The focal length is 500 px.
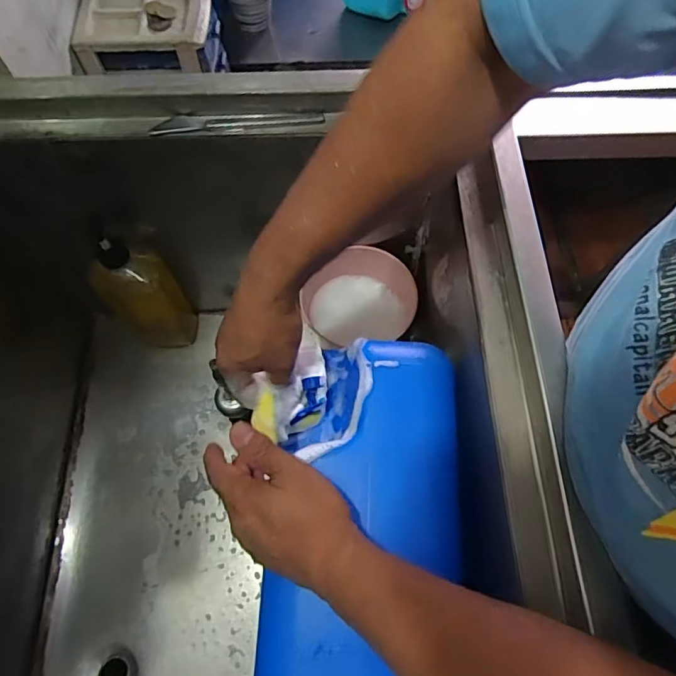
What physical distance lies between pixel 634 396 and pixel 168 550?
25.57 inches

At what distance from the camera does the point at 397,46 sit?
28.3cm

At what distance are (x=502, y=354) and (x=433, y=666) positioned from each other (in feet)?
0.744

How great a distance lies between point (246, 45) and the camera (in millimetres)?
876

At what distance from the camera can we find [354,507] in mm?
402

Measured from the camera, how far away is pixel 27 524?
0.697 meters

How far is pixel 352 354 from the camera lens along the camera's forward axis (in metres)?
0.477

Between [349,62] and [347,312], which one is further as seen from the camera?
[349,62]

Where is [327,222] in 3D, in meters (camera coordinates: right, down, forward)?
(-0.007, -0.077, 0.331)

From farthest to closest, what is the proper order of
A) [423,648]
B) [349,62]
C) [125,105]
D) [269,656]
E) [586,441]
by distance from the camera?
[349,62]
[125,105]
[269,656]
[586,441]
[423,648]

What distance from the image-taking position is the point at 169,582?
689mm

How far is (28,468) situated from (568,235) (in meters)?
1.454

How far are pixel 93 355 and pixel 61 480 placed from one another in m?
0.198

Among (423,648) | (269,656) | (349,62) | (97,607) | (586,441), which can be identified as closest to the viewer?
(423,648)

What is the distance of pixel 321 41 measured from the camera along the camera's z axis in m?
0.850

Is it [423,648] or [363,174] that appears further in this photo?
[363,174]

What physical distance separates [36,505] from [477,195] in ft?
2.322

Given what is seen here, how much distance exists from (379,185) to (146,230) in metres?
0.442

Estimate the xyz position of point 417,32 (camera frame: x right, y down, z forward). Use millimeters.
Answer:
(44, -169, 276)

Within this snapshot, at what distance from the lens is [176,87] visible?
0.472 metres

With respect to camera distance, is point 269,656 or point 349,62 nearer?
point 269,656

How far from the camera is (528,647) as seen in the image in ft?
0.762

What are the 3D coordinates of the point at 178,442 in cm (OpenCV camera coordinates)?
(-24.2, 15.8, 75.8)
